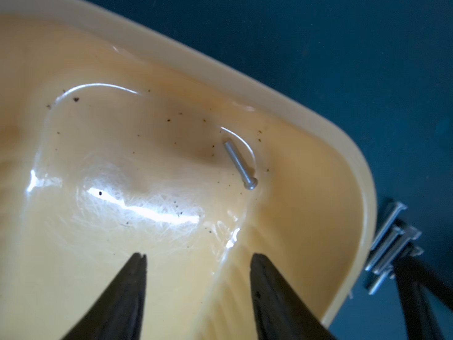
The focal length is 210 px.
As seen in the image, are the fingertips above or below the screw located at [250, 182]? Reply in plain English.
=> The fingertips appear below the screw located at [250, 182] in the image.
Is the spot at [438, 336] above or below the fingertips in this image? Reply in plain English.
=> The spot at [438, 336] appears below the fingertips in the image.
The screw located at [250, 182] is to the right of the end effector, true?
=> Yes
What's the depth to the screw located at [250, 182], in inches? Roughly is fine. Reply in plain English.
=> The camera is 5 inches from the screw located at [250, 182].
